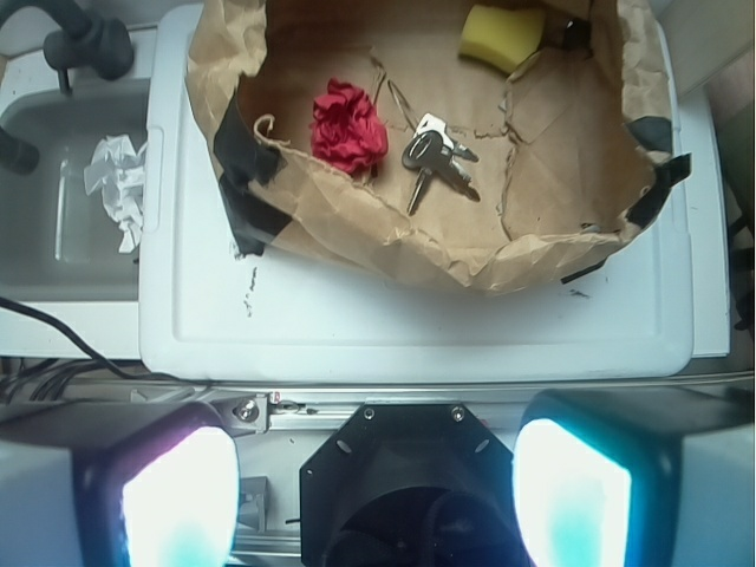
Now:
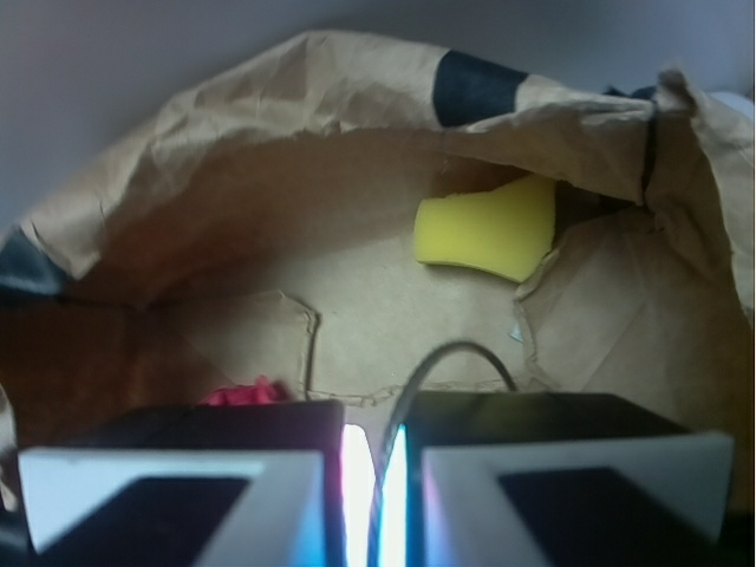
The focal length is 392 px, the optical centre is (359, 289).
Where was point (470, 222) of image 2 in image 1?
[498, 24]
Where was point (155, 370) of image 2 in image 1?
[255, 87]
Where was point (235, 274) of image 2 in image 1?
[330, 33]
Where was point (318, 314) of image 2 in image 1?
[385, 72]
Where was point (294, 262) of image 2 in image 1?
[374, 35]
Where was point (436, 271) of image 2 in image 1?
[464, 60]
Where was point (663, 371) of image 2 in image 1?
[575, 139]
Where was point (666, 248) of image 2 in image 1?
[590, 70]
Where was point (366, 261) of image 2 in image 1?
[422, 46]
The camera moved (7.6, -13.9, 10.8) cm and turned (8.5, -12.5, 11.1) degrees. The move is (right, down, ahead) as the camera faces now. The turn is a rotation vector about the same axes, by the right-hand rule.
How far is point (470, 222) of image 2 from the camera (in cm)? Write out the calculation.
Same point in image 1: (498, 24)
Lens distortion: too large to triangulate
Estimated depth ~ 15.1 cm
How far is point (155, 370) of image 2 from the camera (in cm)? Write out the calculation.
Same point in image 1: (255, 87)
Lens distortion: small
Corrected for the turn = (255, 87) rotated by (-8.5, 12.5, -11.1) degrees = (318, 175)
Shift in y = 175 - 370 = -195 px
Pixels from centre = 175 - 289 = -114 px
Depth = (focal length * move down - pixels from centre * move ahead) / shift = (392 * (-13.9) - (-114) * 10.8) / (-195) = (-5448.8 - (-1231.2)) / (-195) = -4217.6 / (-195) = 21.6 cm
